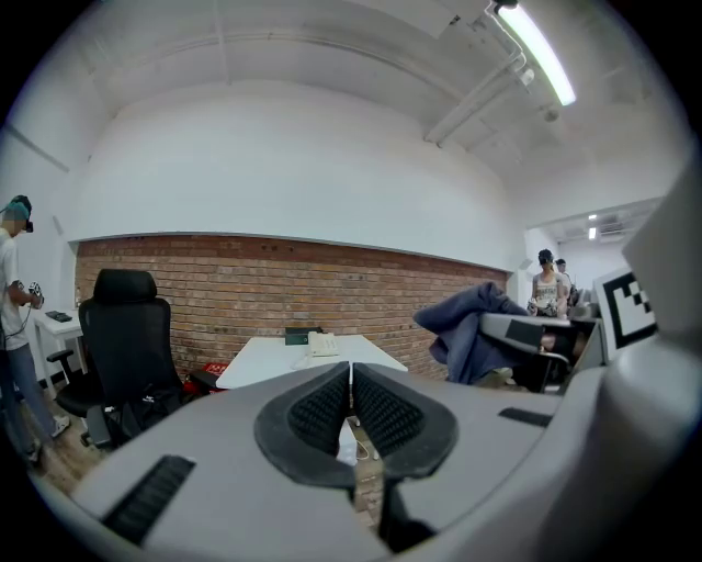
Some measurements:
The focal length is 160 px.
Which one is farther, camera-wise: the surface at (339, 325) or the surface at (215, 225)?

The surface at (339, 325).

What's the z-distance of the surface at (487, 317) from the camera?

Around 0.157m.

I'd like the distance from the camera to the surface at (238, 186).

Around 0.893m.

How far back from the lens is the surface at (372, 377)?

Around 0.087m.

What is the depth value of the surface at (482, 268)?

Around 1.852m.

How far does the camera sit from the surface at (252, 147)?

Around 0.912m.

I want to know how far the surface at (339, 325) is from the surface at (238, 186).

Around 1.227m.

